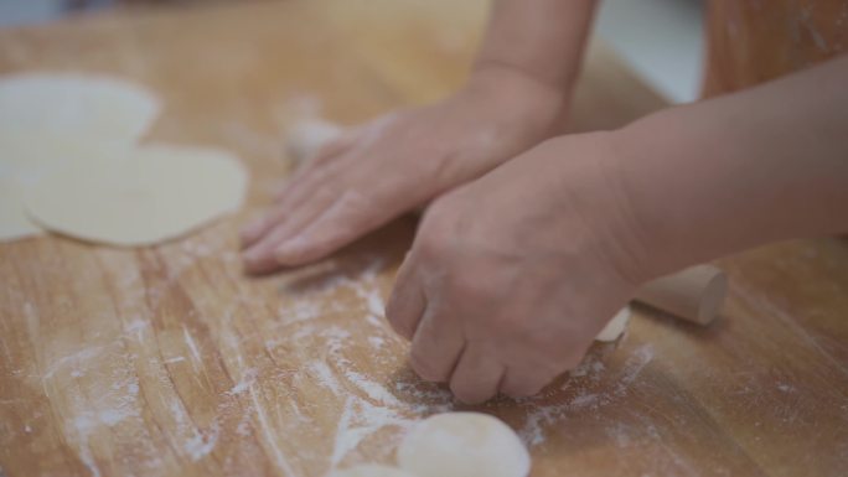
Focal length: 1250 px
Q1. check: width of the wooden rolling pin at pixel column 688, row 294 < 5 centimetres?
A1. Yes.

Q2. Give me the longest visible dimension of the dough piece at pixel column 136, row 195. Answer in a sentence.
A2. Tip to tip, the dough piece at pixel column 136, row 195 measures about 9.9 centimetres.

Q3. How far from the camera would you say the wooden rolling pin at pixel column 688, row 294 is? Answer in a sentence.
A3. Seen from the camera, the wooden rolling pin at pixel column 688, row 294 lies at a depth of 47.7 centimetres.

